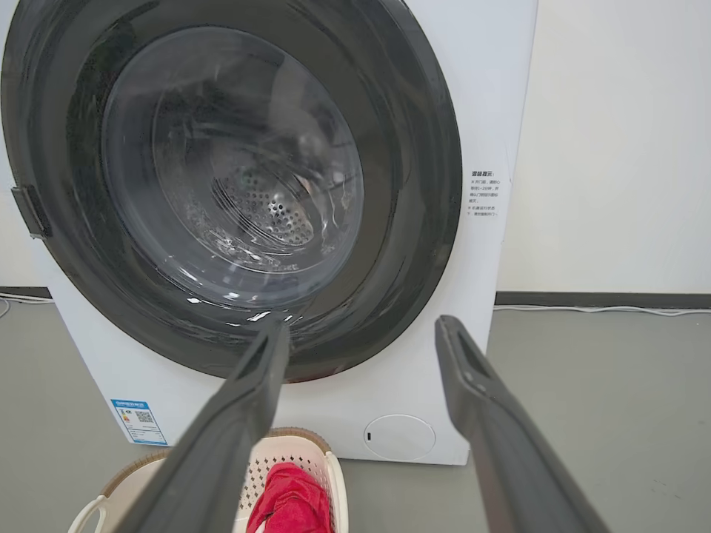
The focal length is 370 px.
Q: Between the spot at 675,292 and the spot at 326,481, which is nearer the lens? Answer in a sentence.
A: Between the spot at 675,292 and the spot at 326,481, the nearer to the camera turns out to be the spot at 326,481.
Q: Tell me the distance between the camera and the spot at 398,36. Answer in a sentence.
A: The estimated depth of the spot at 398,36 from the camera is 0.272 m.
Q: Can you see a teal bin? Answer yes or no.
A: No
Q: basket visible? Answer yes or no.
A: Yes
